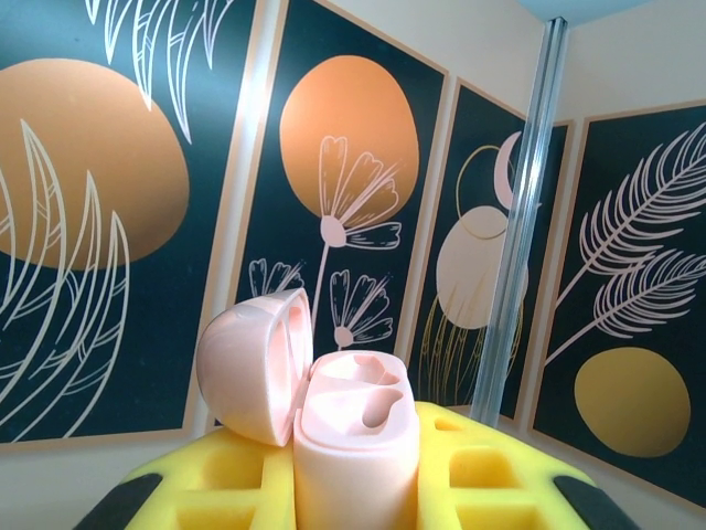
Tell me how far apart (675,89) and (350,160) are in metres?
0.57

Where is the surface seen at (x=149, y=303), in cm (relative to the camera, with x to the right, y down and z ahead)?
(-24.8, 4.4, 53.5)

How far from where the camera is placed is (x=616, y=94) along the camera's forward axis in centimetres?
80.9

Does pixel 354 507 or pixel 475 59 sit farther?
pixel 475 59

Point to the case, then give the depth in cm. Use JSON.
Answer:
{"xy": [355, 442], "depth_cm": 6.4}

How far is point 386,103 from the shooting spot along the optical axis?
70.4 centimetres

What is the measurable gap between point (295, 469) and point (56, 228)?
516 millimetres

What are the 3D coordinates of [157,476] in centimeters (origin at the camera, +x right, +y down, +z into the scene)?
(-2.8, 3.1, 6.3)

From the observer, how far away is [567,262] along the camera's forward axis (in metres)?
0.84

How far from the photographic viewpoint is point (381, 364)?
9.2 cm

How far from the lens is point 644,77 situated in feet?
2.53

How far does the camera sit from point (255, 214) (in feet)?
1.97

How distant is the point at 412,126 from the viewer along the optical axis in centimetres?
73.9

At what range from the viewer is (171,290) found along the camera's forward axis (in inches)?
21.59

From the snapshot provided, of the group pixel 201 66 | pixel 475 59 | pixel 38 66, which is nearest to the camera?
pixel 38 66

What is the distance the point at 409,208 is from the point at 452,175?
12.2 centimetres

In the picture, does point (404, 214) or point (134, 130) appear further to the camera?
point (404, 214)

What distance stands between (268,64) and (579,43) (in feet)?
2.22
